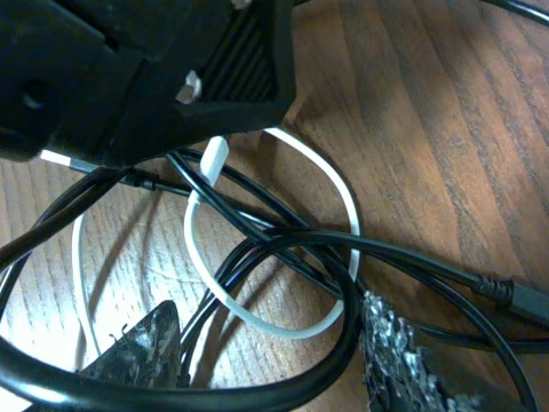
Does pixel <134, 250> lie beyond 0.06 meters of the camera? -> Yes
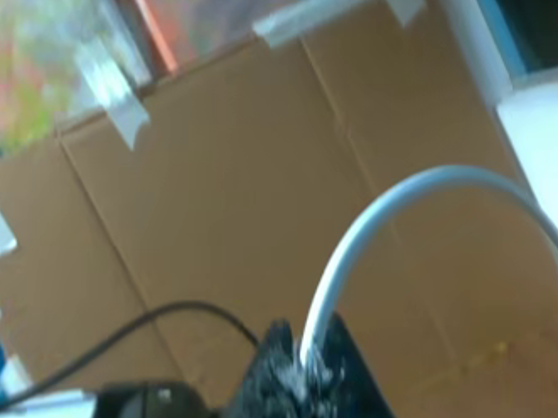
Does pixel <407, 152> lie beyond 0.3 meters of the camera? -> Yes
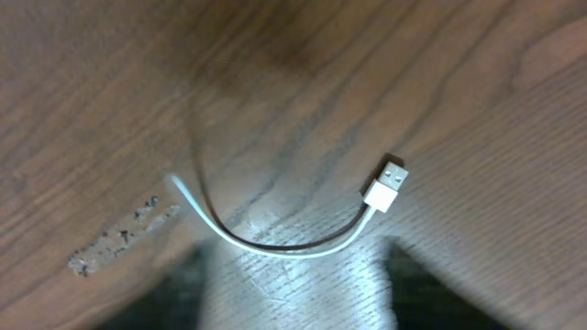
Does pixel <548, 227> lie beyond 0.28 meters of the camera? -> No
